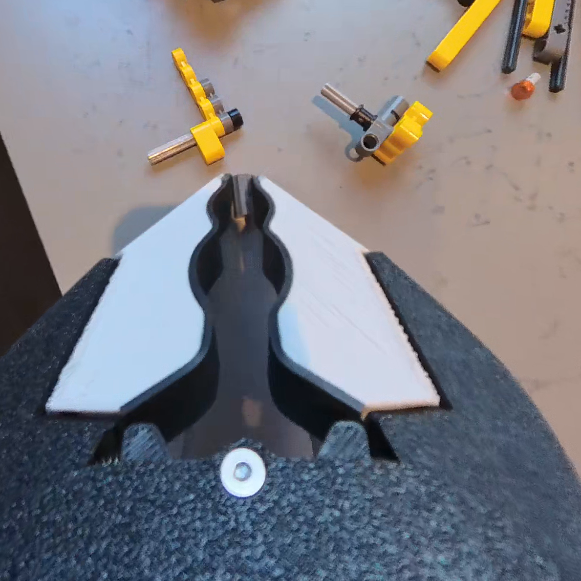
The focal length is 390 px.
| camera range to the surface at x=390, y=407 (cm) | 7.1 |
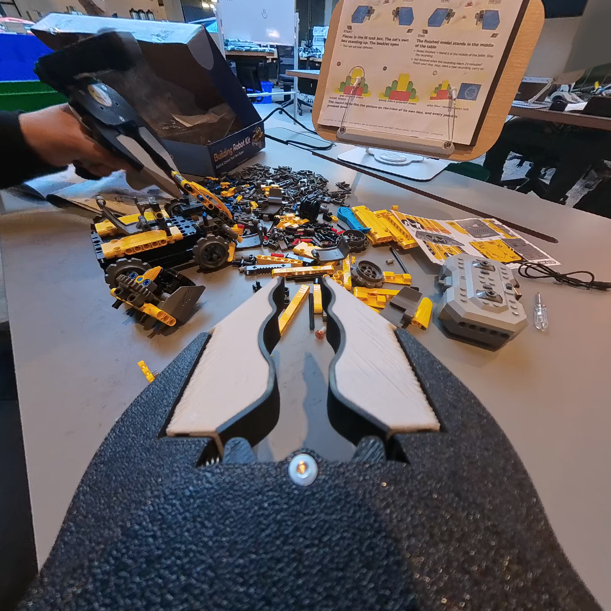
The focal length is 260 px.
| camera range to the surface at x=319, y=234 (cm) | 35.1 |
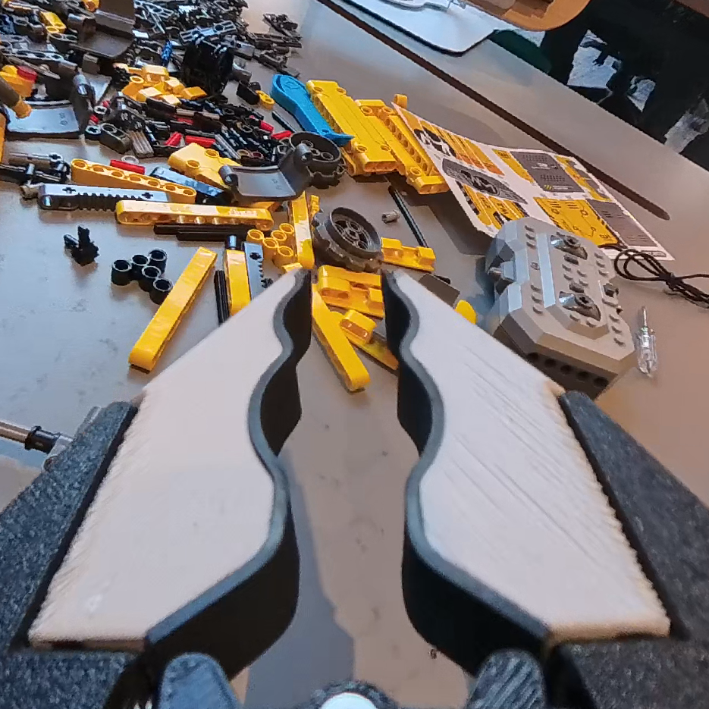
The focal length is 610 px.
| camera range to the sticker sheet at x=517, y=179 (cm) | 43.2 |
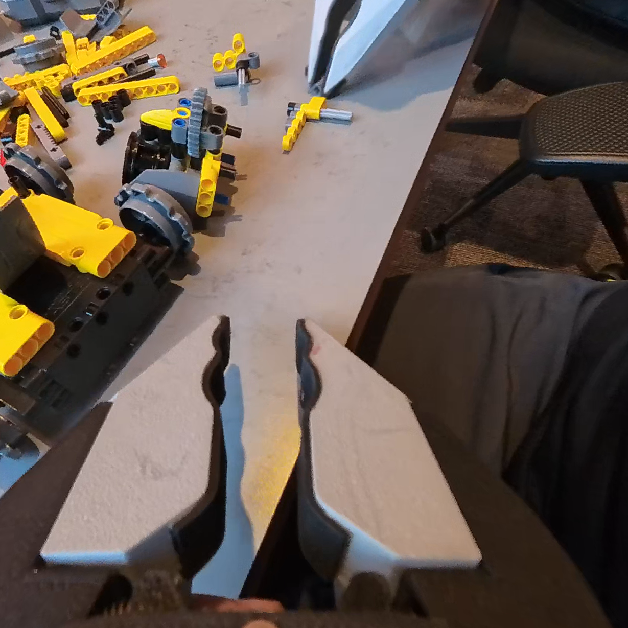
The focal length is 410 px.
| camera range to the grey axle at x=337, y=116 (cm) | 26.2 |
